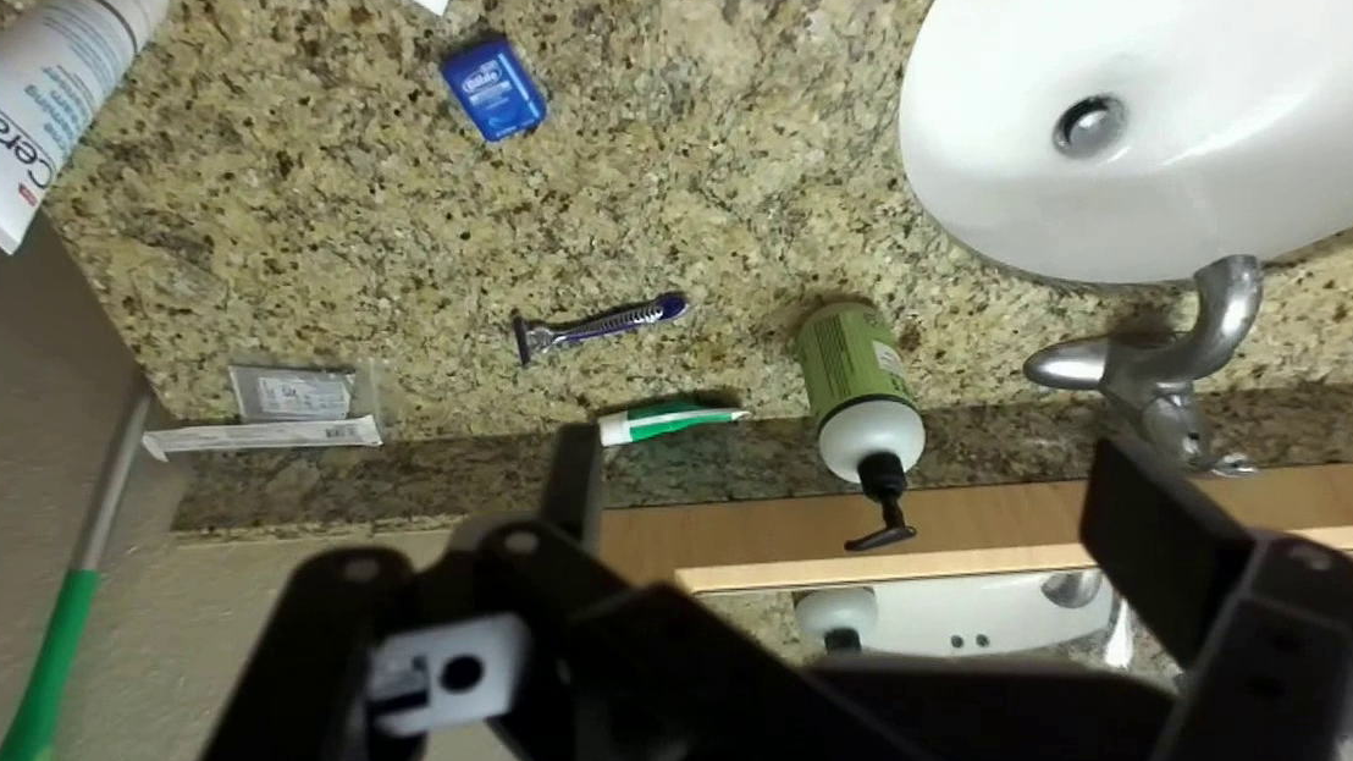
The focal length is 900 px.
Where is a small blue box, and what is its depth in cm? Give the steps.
Location: (500, 99)
Opposite edges: (468, 49), (521, 130)
Size in pixels = √((521 - 468)² + (130 - 49)²) = 97 px
Real size ≈ 5.1 cm
Distance = focal length × real size / size in pixels = 900 × 5.1 / 97 = 47.3 cm
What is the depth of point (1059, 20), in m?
0.512
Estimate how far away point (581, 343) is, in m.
0.661
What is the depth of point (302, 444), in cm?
72.3
